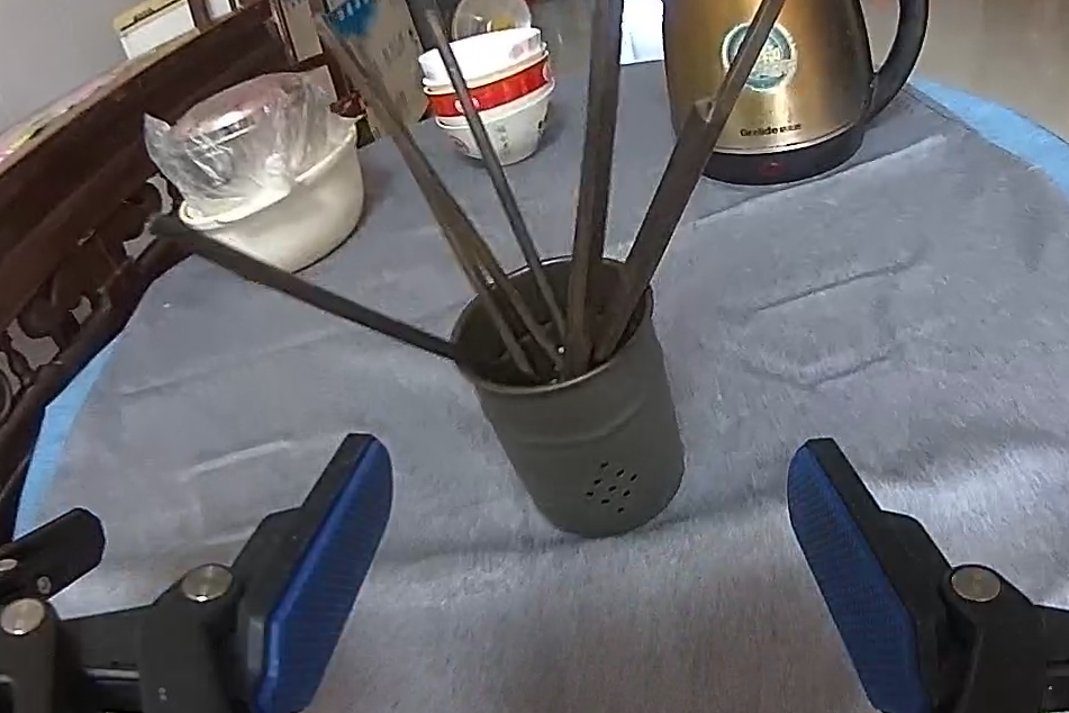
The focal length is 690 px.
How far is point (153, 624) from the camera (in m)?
0.07
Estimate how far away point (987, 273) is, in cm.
36.2
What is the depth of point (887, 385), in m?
0.32
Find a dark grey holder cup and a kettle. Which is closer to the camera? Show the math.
Dark grey holder cup: pixel (592, 448), depth ≈ 26.0 cm
Kettle: pixel (811, 97), depth ≈ 46.7 cm
Compare the depths: 26.0 < 46.7
Answer: dark grey holder cup
